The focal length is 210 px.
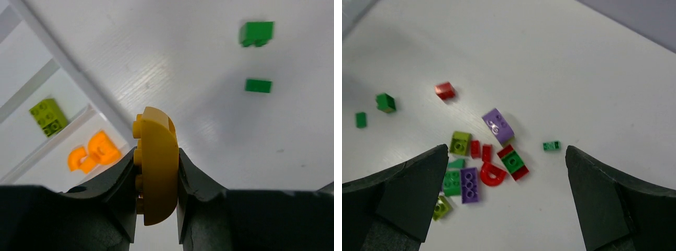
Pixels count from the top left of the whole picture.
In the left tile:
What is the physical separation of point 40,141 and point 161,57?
9.04 inches

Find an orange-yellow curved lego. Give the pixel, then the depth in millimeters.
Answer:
(157, 162), 108 millimeters

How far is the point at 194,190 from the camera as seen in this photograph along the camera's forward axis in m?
0.073

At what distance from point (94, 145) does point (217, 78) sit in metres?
0.203

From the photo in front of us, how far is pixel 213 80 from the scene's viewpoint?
280 millimetres

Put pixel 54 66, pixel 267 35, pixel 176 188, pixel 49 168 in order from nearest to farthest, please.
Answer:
pixel 176 188 → pixel 267 35 → pixel 54 66 → pixel 49 168

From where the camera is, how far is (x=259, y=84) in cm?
26.9

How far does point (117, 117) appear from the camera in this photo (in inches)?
11.52

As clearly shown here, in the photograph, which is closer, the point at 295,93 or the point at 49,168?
the point at 295,93

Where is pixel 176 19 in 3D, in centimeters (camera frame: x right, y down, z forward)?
(1.3, -14.2, 26.9)

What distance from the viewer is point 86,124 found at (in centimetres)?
30.7

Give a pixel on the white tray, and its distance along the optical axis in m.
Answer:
(31, 78), 0.299 m

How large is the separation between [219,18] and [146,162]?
0.775 ft

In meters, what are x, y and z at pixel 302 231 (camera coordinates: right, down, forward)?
(0.020, 0.015, 0.030)

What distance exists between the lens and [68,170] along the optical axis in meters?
0.326

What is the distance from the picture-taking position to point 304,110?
27.8 centimetres

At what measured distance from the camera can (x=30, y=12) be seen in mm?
281

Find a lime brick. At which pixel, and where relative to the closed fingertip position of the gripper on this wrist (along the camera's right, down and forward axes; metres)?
[48,117], offset (-0.161, -0.032, 0.139)

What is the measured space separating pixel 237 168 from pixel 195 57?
171mm

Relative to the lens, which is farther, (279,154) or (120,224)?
(279,154)
